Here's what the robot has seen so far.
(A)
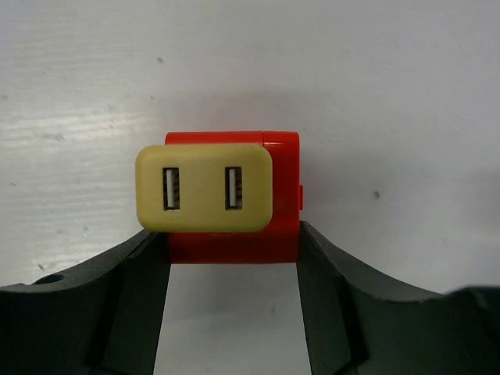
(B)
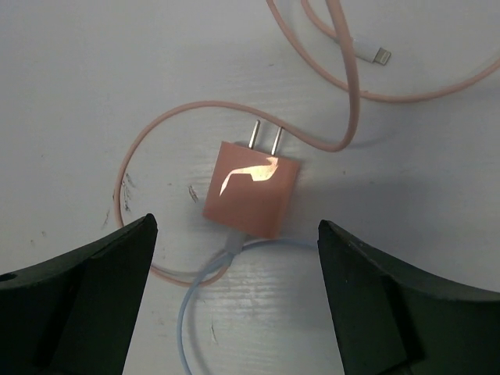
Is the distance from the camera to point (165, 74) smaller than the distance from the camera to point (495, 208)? No
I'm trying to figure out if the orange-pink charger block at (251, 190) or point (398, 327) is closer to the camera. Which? Point (398, 327)
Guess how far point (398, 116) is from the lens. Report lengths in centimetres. 15.6 centimetres
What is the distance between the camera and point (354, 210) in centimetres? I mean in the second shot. 16.5 centimetres
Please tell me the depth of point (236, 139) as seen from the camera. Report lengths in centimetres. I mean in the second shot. 17.4 centimetres
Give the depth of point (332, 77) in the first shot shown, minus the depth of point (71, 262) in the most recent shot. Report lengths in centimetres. 11.9 centimetres
